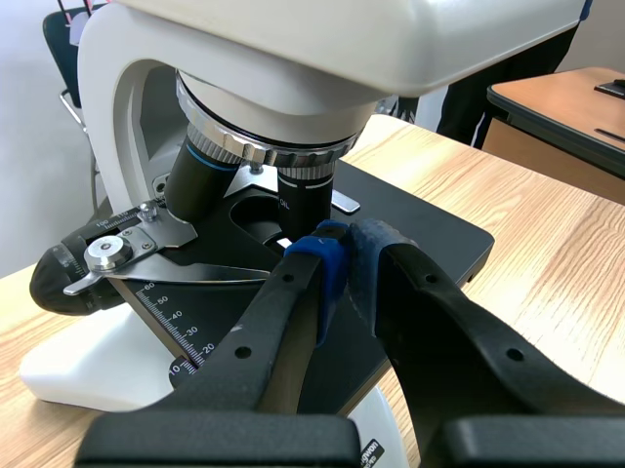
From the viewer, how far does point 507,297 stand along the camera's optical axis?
395 mm

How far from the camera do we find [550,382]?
6.2 cm

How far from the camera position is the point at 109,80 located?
0.511 ft

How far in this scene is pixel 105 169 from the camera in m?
0.205

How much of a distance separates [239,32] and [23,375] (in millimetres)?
305

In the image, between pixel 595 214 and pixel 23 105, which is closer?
pixel 595 214

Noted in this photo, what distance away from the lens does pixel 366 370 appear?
13.4cm

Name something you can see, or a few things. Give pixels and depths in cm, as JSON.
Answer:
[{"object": "objective lenses", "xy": [304, 186], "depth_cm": 14.0}, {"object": "stage", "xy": [430, 235], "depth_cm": 17.9}]

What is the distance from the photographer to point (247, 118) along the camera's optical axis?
0.109 meters

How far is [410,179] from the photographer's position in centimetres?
55.9

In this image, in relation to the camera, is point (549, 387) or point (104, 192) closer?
point (549, 387)

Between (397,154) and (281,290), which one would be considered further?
(397,154)

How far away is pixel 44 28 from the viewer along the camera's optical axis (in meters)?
0.979

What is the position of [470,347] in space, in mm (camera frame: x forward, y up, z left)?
(73, -20, -29)

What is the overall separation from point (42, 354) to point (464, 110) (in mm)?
1242

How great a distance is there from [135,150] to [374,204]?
12.4cm

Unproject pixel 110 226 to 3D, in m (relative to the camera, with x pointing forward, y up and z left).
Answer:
(0.180, 0.007, 0.097)

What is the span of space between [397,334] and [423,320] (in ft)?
0.050
